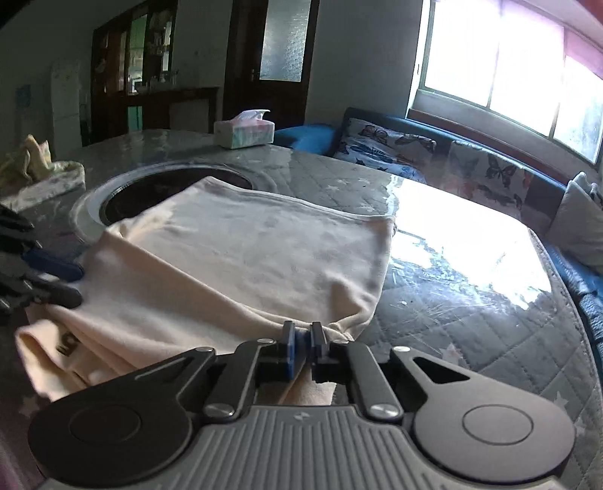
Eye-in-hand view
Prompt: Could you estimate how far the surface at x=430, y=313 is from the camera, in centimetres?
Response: 22.6

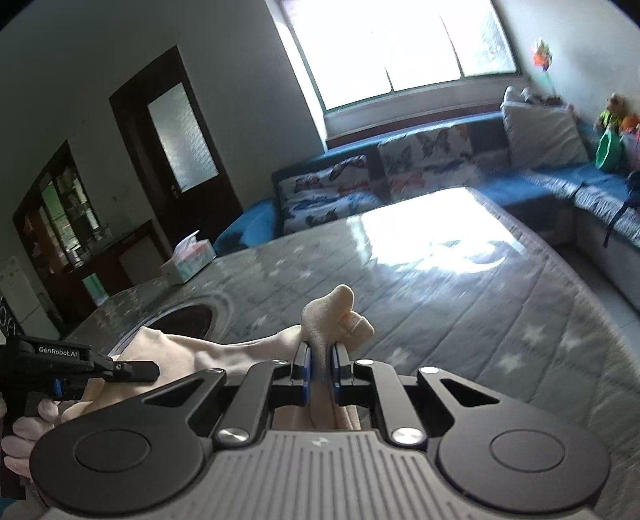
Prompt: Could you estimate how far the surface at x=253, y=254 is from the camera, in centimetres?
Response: 66.9

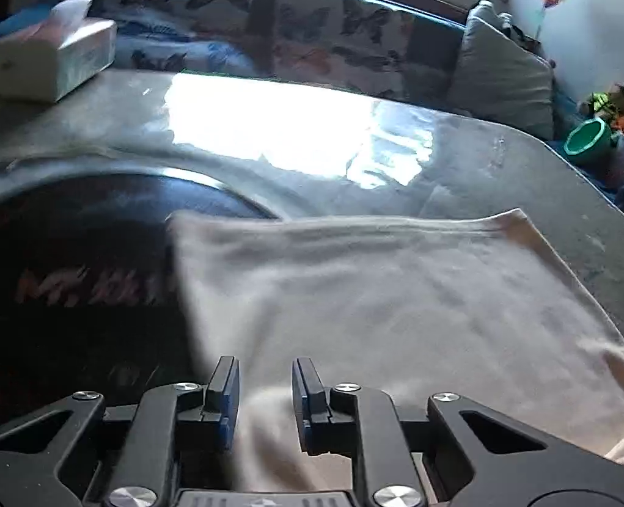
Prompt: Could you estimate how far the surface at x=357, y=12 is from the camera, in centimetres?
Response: 167.6

